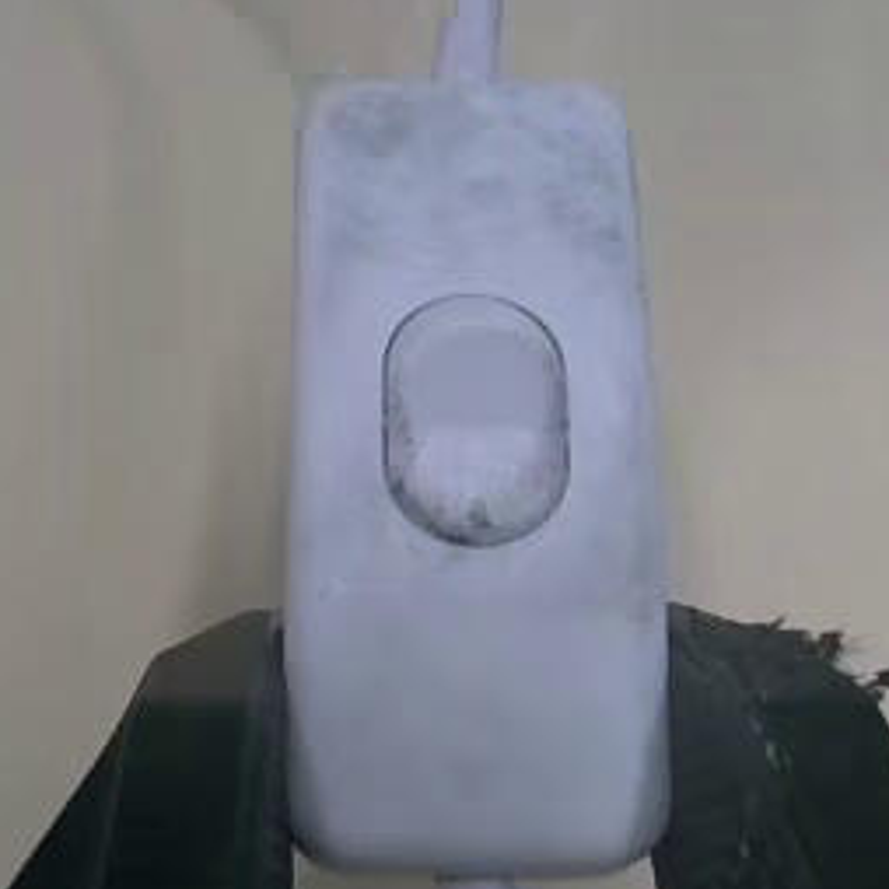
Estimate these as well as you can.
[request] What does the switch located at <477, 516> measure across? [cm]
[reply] 1.1cm
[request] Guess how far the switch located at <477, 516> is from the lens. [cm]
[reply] 8.2cm
